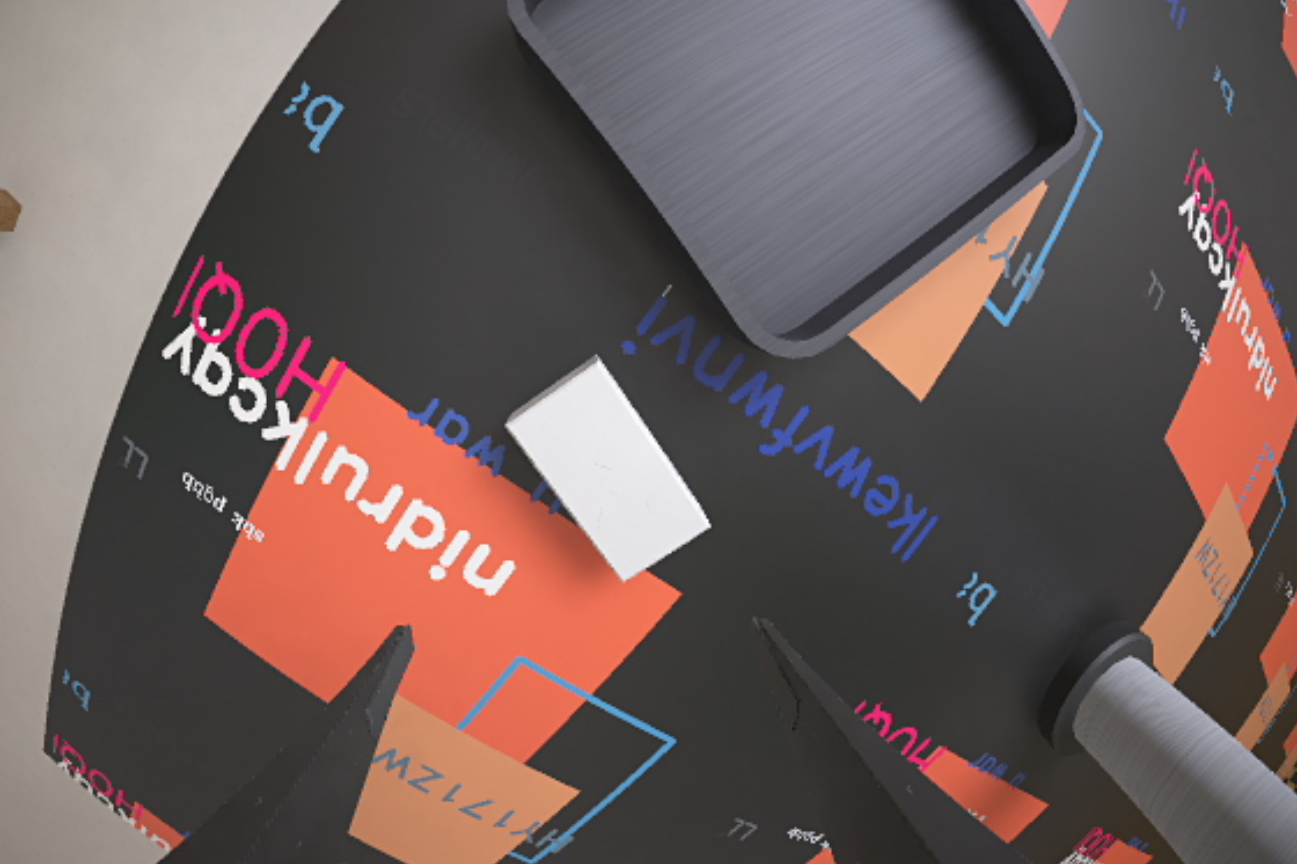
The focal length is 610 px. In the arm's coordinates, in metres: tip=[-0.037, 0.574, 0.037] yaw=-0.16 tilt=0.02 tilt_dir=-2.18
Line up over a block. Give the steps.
Block: pixel (607, 469)
Spot straight below the gripper: (581, 506)
Offset right in the picture ~ 0.010 m
Offset up in the picture ~ 0.014 m
Picture right, in the arm's axes = (cos(yaw), sin(yaw)) = (cos(-0.16), sin(-0.16)) = (0.987, -0.159)
Picture up, in the arm's axes = (-sin(yaw), cos(yaw)) = (0.159, 0.987)
Move = offset right * picture right + offset up * picture up = 0.010 * (0.987, -0.159) + 0.014 * (0.159, 0.987) = (0.012, 0.012) m
New position = tip + move = (-0.037, 0.574) + (0.012, 0.012) = (-0.025, 0.586) m
Length of the move = sqrt(0.012**2 + 0.012**2) = 0.017 m
Lined up before moving (within 0.02 m)? 0.017 < 0.02, so yes
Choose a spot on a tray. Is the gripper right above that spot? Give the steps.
Tray: pixel (800, 82)
Spot straight below the gripper: (581, 506)
Offset right in the picture ~ 0.087 m
Offset up in the picture ~ 0.155 m
Picture right, in the arm's axes = (cos(yaw), sin(yaw)) = (cos(-0.16), sin(-0.16)) = (0.987, -0.159)
Picture up, in the arm's axes = (-sin(yaw), cos(yaw)) = (0.159, 0.987)
Move = offset right * picture right + offset up * picture up = 0.087 * (0.987, -0.159) + 0.155 * (0.159, 0.987) = (0.111, 0.139) m
New position = tip + move = (-0.037, 0.574) + (0.111, 0.139) = (0.074, 0.713) m
Length of the move = sqrt(0.111**2 + 0.139**2) = 0.178 m
Lined up (within 0.02 m)? 0.178 >= 0.02, so no
